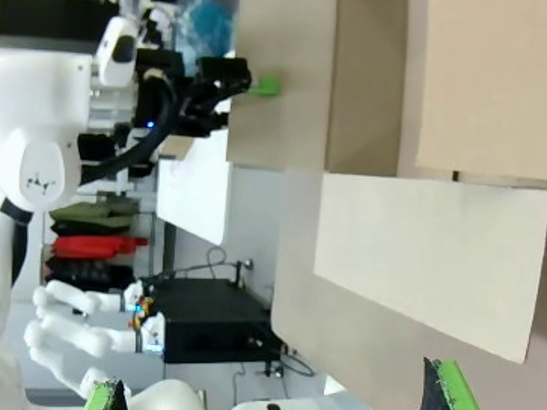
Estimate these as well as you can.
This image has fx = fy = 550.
camera depth of the surface at (110, 264) = 486.0 cm
the surface at (510, 409) camera depth = 47.4 cm
distance from camera to the surface at (345, 196) = 60.2 cm
the surface at (15, 181)/the surface at (128, 243) farther from lens = the surface at (128, 243)
range the surface at (345, 196) to the surface at (15, 181) = 36.2 cm
the surface at (59, 89) z distance from camera = 54.6 cm
the surface at (467, 20) depth estimate = 38.9 cm
point-to-point distance the surface at (467, 20)–the surface at (128, 243) = 483.3 cm
